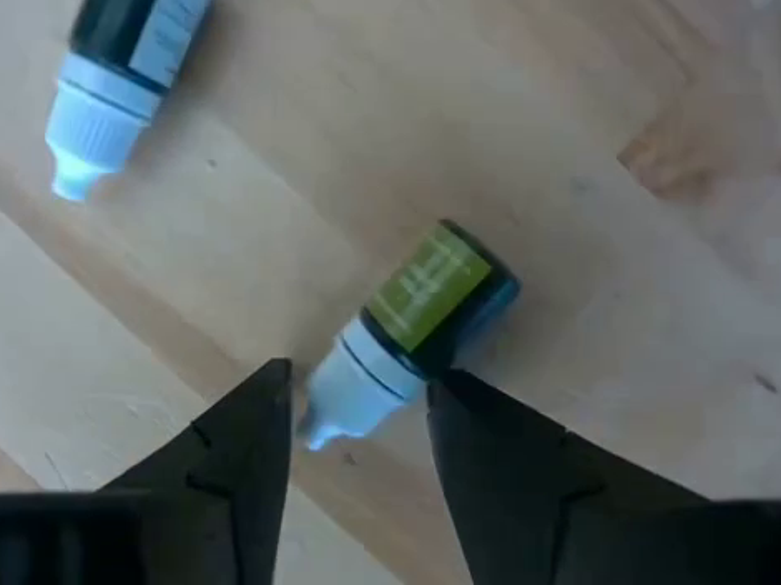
Question: Is the Euclidean distance from the gripper fingertips to the green-labelled bottle at (426, 303) greater than 40 millimeters?
A: Yes
B: No
Answer: B

Question: To get to the green-labelled bottle at (426, 303) in this view, which way must the dark green bottle at (120, 62) slide, left or right?
A: right
B: left
Answer: A

Question: With respect to the picture, does the dark green bottle at (120, 62) head down or up to reach the green-labelled bottle at (426, 303)?
A: up
B: down
Answer: B

